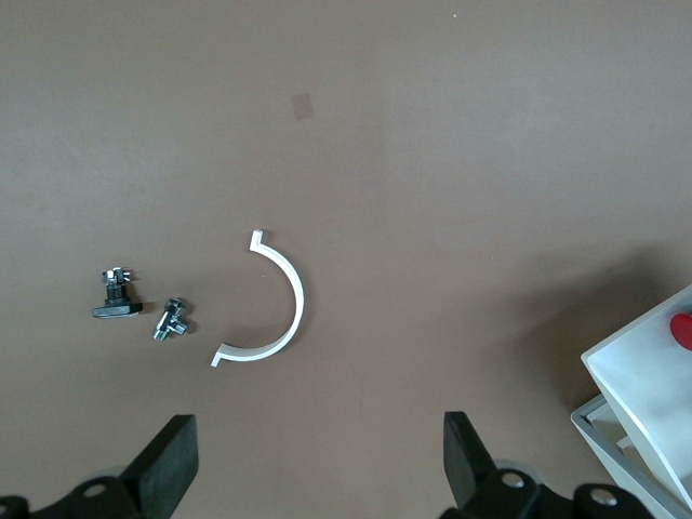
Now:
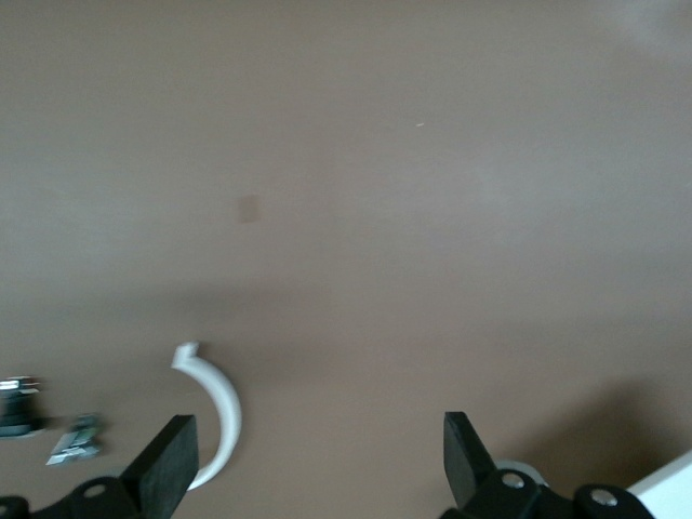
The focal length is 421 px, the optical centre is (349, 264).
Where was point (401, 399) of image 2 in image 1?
[446, 272]
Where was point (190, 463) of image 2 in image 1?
on the gripper
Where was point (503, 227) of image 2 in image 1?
[534, 109]
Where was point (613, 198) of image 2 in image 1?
[639, 74]
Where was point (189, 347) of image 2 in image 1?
[258, 235]
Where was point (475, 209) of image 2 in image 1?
[508, 93]
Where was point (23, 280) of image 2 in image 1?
[110, 184]
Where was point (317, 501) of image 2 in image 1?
[376, 364]
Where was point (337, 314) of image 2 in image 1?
[387, 198]
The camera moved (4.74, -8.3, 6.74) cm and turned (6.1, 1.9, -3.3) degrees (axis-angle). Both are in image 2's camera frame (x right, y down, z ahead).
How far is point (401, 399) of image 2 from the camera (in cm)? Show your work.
In image 1: (446, 272)
Lens distortion: small
With the camera's turn undone = (446, 272) rotated by (-6.1, -1.9, 3.3) degrees = (430, 322)
Shift in y = 322 - 399 = -77 px
Pixels from centre = 322 - 264 = 58 px
Depth = (focal length · move down - pixels from centre · move ahead) / shift = (421 · (-8.3) - 58 · 6.74) / (-77) = (-3494.3 - 390.92) / (-77) = -3885.22 / (-77) = 50.5 cm
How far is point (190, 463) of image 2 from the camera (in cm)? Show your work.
In image 1: it moves with the camera, so can't triangulate
Depth by eye ≈ 14.5 cm
